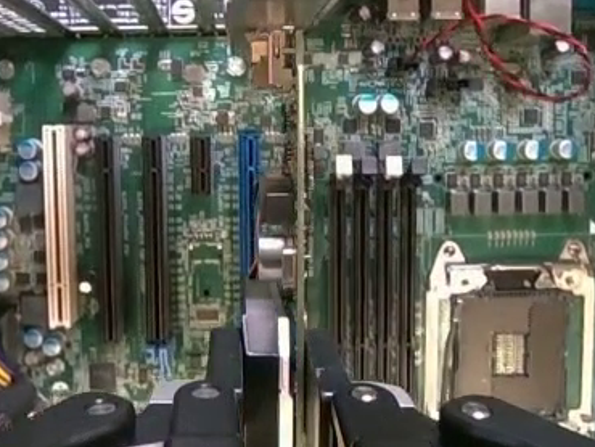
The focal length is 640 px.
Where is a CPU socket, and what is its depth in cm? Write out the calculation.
Position in the image: (508, 349)
Endpoints: (423, 337), (594, 337)
Size in the image = 594 - 423 = 171 px
True size: about 7.7 cm
Distance = focal length * true size / size in the image = 640 * 7.7 / 171 = 28.8 cm
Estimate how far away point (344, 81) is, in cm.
27.4
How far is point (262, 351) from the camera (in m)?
0.14
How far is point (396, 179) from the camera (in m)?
0.26
